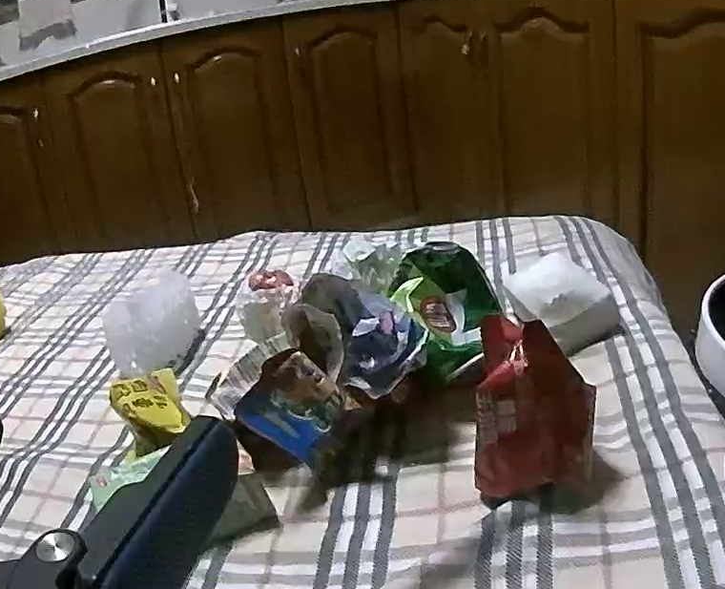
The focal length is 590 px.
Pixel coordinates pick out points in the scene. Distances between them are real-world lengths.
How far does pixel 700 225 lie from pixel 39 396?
0.85 m

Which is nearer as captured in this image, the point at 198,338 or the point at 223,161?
the point at 198,338

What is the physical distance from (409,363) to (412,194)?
152.2 cm

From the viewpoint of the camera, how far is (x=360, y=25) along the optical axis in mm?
1489

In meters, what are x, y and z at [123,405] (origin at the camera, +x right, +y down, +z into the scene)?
(-0.111, 0.051, 0.251)

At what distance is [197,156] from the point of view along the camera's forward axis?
147.9cm

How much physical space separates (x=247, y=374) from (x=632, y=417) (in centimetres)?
18.1

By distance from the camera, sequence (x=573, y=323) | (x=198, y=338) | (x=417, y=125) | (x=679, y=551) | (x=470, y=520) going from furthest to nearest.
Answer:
(x=417, y=125), (x=198, y=338), (x=573, y=323), (x=470, y=520), (x=679, y=551)

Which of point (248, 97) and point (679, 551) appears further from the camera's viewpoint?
point (248, 97)

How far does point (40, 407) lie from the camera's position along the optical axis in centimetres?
34.5

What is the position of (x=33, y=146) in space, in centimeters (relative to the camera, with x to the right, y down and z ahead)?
(-87.1, -35.4, 131.9)

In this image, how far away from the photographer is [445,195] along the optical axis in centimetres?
156.3

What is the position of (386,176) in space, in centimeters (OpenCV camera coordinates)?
(6.7, -34.2, 168.4)

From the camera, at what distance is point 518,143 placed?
116.7 centimetres

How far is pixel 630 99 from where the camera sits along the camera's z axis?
0.83 m

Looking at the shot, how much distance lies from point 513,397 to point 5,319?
1.439 feet

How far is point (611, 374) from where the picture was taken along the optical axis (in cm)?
28.9

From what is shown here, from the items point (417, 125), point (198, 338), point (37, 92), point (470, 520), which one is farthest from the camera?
point (417, 125)

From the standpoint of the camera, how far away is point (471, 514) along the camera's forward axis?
0.776 ft

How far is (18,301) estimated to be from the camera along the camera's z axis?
47.8 cm

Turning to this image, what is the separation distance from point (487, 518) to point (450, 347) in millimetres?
89

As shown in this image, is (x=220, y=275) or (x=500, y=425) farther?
(x=220, y=275)
